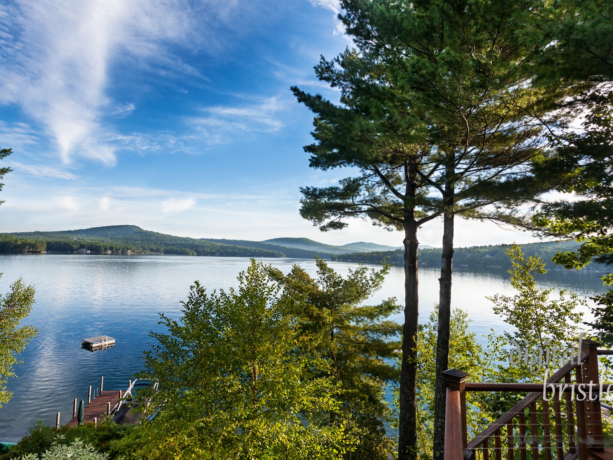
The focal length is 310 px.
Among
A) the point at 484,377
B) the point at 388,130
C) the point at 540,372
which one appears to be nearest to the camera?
the point at 388,130

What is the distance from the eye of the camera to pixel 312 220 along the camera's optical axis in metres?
9.97

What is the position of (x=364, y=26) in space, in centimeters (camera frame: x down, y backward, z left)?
(-465, -714, -132)

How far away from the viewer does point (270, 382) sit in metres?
7.54

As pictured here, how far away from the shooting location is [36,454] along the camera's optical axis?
8331 millimetres

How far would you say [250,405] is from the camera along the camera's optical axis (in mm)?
7265

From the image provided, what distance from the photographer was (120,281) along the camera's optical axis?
2415 inches

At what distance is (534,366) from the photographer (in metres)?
7.96

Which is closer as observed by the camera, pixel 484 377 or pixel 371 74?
pixel 371 74

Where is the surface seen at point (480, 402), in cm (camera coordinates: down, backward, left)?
(468, -853, -472)

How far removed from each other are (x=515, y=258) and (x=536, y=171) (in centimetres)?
661

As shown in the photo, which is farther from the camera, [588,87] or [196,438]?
[196,438]

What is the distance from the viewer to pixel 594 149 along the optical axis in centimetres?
486

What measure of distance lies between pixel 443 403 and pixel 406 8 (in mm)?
8732

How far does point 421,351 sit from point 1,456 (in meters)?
13.5

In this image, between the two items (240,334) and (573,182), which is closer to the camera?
(573,182)

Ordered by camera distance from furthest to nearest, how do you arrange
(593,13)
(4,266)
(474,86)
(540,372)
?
(4,266) > (540,372) > (474,86) > (593,13)

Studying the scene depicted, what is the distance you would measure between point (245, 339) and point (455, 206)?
20.1ft

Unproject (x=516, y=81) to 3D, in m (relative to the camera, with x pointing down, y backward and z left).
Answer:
(-2.31, -4.88, -3.26)

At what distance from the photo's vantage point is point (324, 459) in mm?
7614

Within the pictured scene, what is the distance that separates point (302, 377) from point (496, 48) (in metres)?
8.82

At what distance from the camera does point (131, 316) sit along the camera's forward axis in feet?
115

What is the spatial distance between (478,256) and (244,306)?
275 ft
